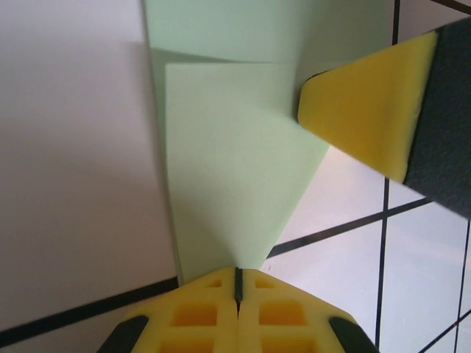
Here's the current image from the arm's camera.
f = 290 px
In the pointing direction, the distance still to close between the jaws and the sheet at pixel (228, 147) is 0.014 metres.
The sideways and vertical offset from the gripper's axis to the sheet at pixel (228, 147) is 0.003 metres to the left and 0.041 metres up.
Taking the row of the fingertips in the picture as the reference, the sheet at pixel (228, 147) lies above it.
